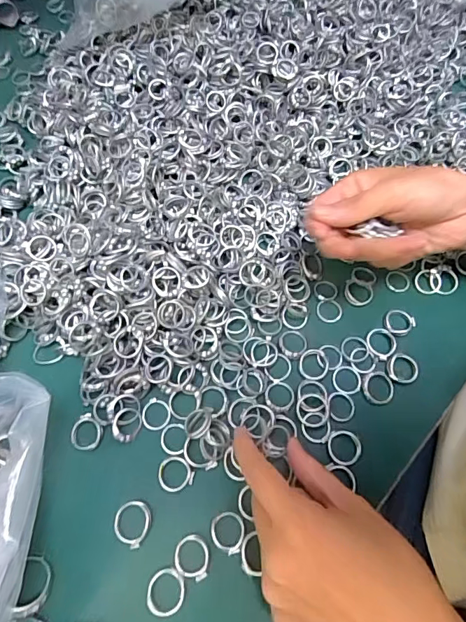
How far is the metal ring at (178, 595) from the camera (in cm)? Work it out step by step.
Edge pixels: (166, 567), (166, 618)
True size ≈ 2.9 cm
Apparent size = 618 - 567 = 51 px
Focal length ≈ 430 px
Distance from the camera = focal length × true size / apparent size = 430 × 2.9 / 51 = 24.5 cm
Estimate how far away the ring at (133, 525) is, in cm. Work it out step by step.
Edge pixels: (133, 500), (133, 550)
True size ≈ 3.1 cm
Apparent size = 550 - 500 = 50 px
Distance from the camera = focal length × true size / apparent size = 430 × 3.1 / 50 = 26.7 cm
